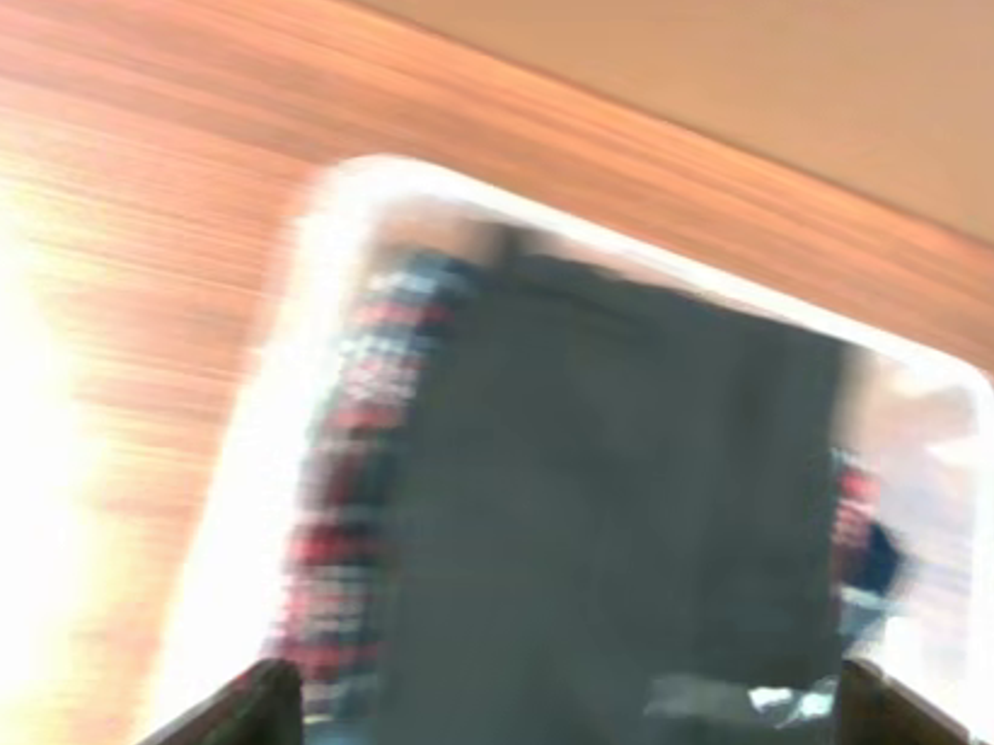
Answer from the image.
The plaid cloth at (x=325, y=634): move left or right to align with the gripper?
right
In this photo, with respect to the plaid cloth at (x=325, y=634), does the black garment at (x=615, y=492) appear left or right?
right
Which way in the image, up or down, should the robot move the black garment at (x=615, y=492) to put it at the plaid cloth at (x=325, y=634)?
down
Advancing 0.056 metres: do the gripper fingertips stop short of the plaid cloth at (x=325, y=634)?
yes
